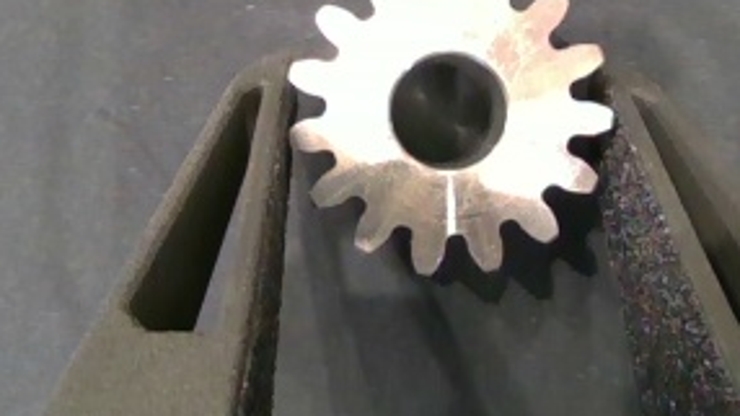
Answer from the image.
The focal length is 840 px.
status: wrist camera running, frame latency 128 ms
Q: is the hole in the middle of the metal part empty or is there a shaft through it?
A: empty, no shaft
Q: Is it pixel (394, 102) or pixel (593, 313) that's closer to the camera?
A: Pixel (394, 102).
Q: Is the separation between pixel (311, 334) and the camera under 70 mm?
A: No.
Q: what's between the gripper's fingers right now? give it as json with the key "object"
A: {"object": "metal gear"}
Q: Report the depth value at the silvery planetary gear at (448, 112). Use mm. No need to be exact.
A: Around 119 mm.
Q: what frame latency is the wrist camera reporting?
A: 128 ms
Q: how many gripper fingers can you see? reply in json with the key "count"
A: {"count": 2}
